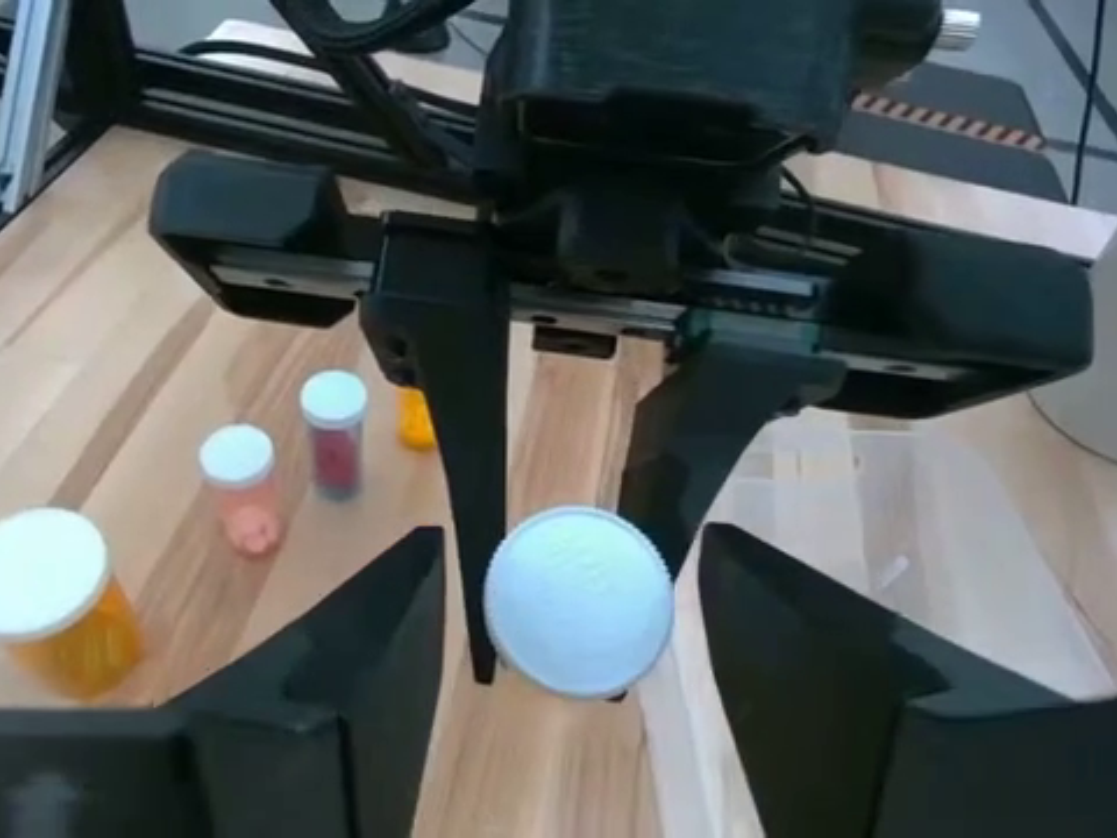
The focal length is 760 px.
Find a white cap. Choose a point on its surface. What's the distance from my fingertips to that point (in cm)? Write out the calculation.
Where the fingertips would meet: at (546, 552), depth ~ 10.9 cm
White cap: at (580, 601), depth ~ 10.4 cm
Forward = object depth - fingertip depth = 10.4 - 10.9 = -0.5 cm
Right of the fingertips ~ 0.4 cm
Down from the fingertips ~ 0.6 cm
Straight-line distance = sqrt(forward**2 + right**2 + down**2) = sqrt((-0.5)**2 + 0.4**2 + 0.6**2) = 0.9 cm
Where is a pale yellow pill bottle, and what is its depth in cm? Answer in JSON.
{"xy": [43, 606], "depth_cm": 23.2}
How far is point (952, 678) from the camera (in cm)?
6.1
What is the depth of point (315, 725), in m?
0.063
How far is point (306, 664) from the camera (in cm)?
6.8
